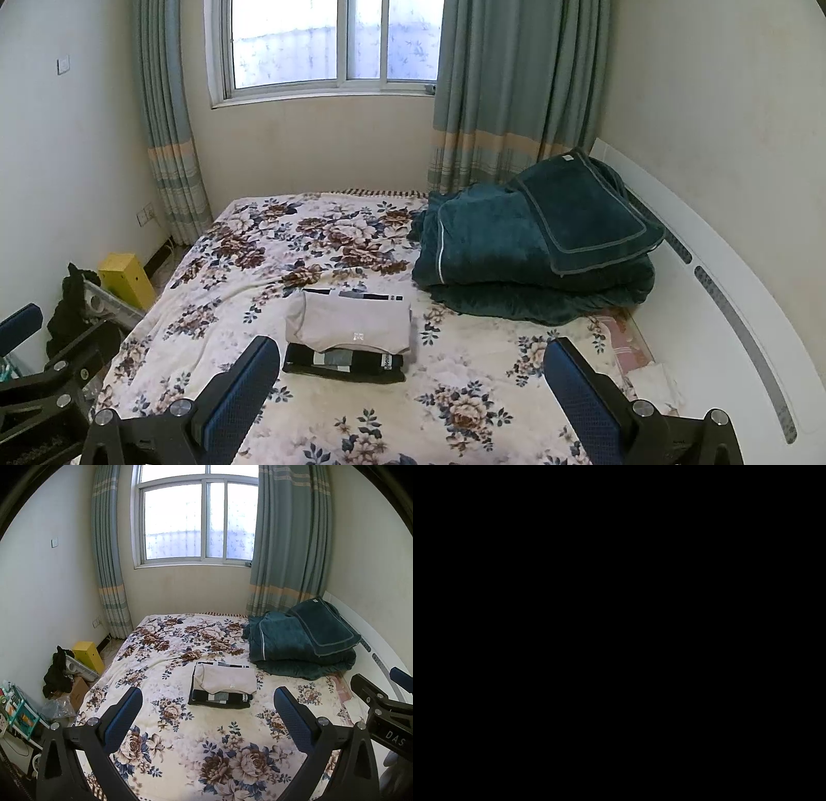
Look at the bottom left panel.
Depth of the flowered bed at (165, 726) from the viewer in metres? Roughly is fine.
Answer: 0.7m
Tell me the distance from the camera to the spot at pixel (222, 558). (in metres) Roughly is fine.
Answer: 1.6m
Could you tell me how far apart the flowered bed at (165, 726) and the spot at pixel (270, 601) really are in metres? Roughly is fine.
Answer: 1.5m
Say whether the spot at pixel (187, 626) is located less than 0.92m from the camera that shot this. Return a boolean.
Answer: false
Check if the spot at pixel (272, 579) is closer to camera than the spot at pixel (212, 608). Return a boolean.
Answer: true
So how far away from us is the spot at pixel (270, 601) in this picture in metres? Roughly is fine.
Answer: 1.6m
